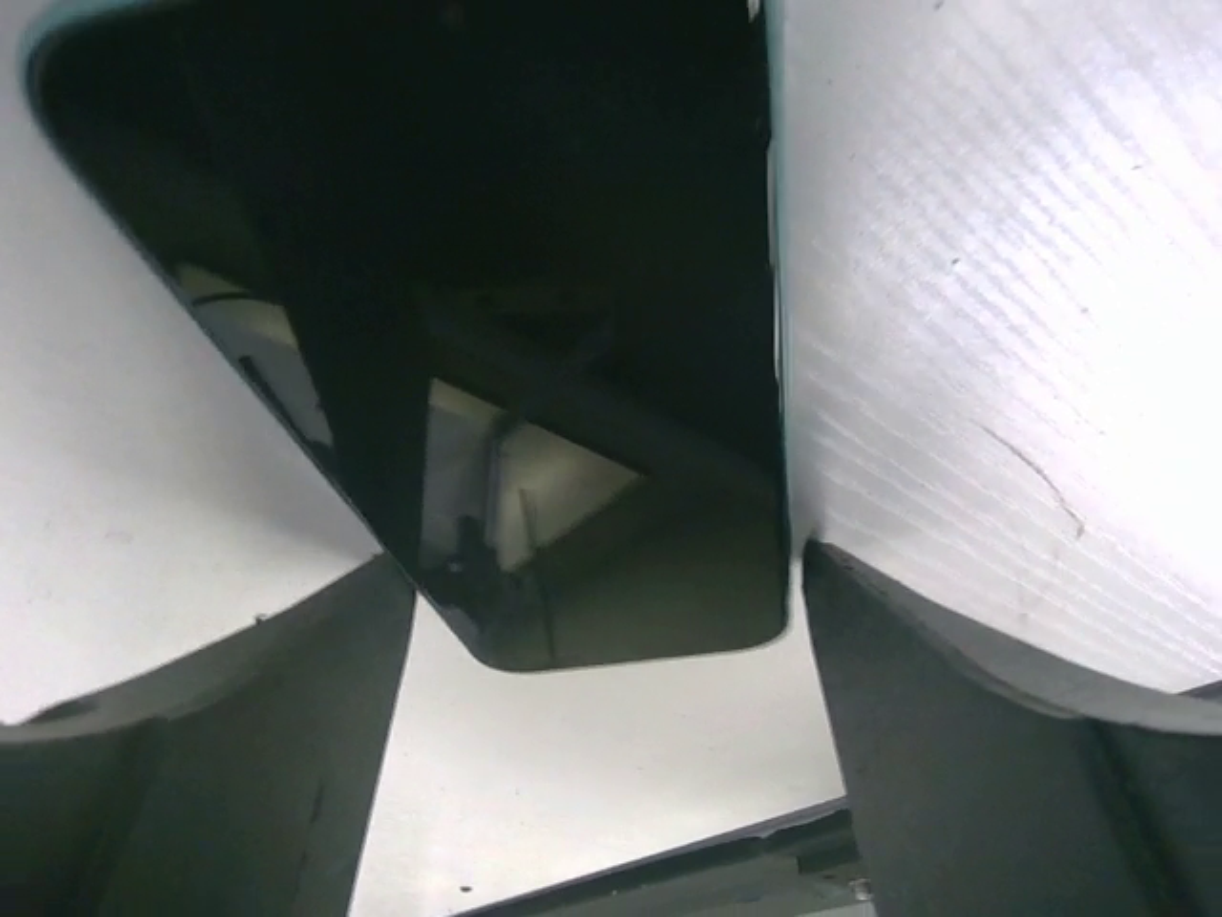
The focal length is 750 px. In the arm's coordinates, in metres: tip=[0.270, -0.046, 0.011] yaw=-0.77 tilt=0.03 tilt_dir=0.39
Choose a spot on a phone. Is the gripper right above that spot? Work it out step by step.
Phone: pixel (480, 287)
Spot straight below the gripper: (606, 556)
Error right in the picture ≈ -0.015 m
Error up in the picture ≈ 0.068 m
Picture right, in the arm's axes = (cos(yaw), sin(yaw)) = (cos(-0.77), sin(-0.77)) = (0.718, -0.696)
Picture up, in the arm's axes = (-sin(yaw), cos(yaw)) = (0.696, 0.718)
Move = error right × picture right + error up × picture up = -0.015 × (0.718, -0.696) + 0.068 × (0.696, 0.718) = (0.037, 0.059) m
Goal = tip + move = (0.270, -0.046) + (0.037, 0.059) = (0.307, 0.013) m
Distance to move = √(0.037² + 0.059²) = 0.070 m
Lined up (within 0.02 m)? 0.070 ≥ 0.02, so no
